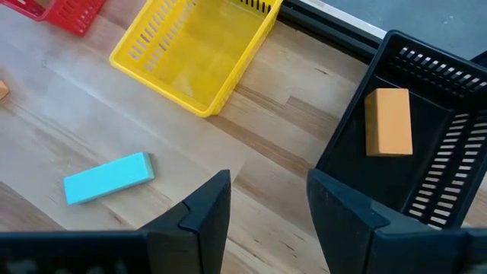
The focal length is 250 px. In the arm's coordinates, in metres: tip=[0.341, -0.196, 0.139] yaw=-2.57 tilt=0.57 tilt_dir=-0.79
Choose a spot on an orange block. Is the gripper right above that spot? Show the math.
Orange block: at (388, 115)
Where the gripper would land: (277, 184)
Offset right in the image ≈ 0.101 m
Offset up in the image ≈ 0.061 m
Image right, in the arm's axes = (cos(yaw), sin(yaw)) = (cos(-2.57), sin(-2.57)) = (-0.841, -0.541)
Image up, in the arm's axes = (-sin(yaw), cos(yaw)) = (0.541, -0.841)
Move = offset right · image right + offset up · image up = 0.101 · (-0.841, -0.541) + 0.061 · (0.541, -0.841) = (-0.052, -0.106) m
Target = tip + move = (0.341, -0.196) + (-0.052, -0.106) = (0.289, -0.302) m
Distance to move = √((-0.052)² + (-0.106)²) = 0.118 m
Lined up (within 0.02 m)? 0.118 ≥ 0.02, so no
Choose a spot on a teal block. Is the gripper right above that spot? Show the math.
Teal block: at (125, 172)
Where the gripper would land: (277, 184)
Offset right in the image ≈ -0.154 m
Offset up in the image ≈ 0.011 m
Image right, in the arm's axes = (cos(yaw), sin(yaw)) = (cos(-2.57), sin(-2.57)) = (-0.841, -0.541)
Image up, in the arm's axes = (-sin(yaw), cos(yaw)) = (0.541, -0.841)
Move = offset right · image right + offset up · image up = -0.154 · (-0.841, -0.541) + 0.011 · (0.541, -0.841) = (0.135, 0.074) m
Target = tip + move = (0.341, -0.196) + (0.135, 0.074) = (0.476, -0.122) m
Distance to move = √(0.135² + 0.074²) = 0.154 m
Lined up (within 0.02 m)? 0.154 ≥ 0.02, so no
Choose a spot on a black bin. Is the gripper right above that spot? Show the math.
Black bin: at (424, 183)
Where the gripper would land: (277, 184)
Offset right in the image ≈ 0.138 m
Offset up in the image ≈ 0.000 m
Image right, in the arm's axes = (cos(yaw), sin(yaw)) = (cos(-2.57), sin(-2.57)) = (-0.841, -0.541)
Image up, in the arm's axes = (-sin(yaw), cos(yaw)) = (0.541, -0.841)
Move = offset right · image right + offset up · image up = 0.138 · (-0.841, -0.541) + 0.000 · (0.541, -0.841) = (-0.116, -0.075) m
Target = tip + move = (0.341, -0.196) + (-0.116, -0.075) = (0.225, -0.271) m
Distance to move = √((-0.116)² + (-0.075)²) = 0.138 m
Lined up (within 0.02 m)? 0.138 ≥ 0.02, so no
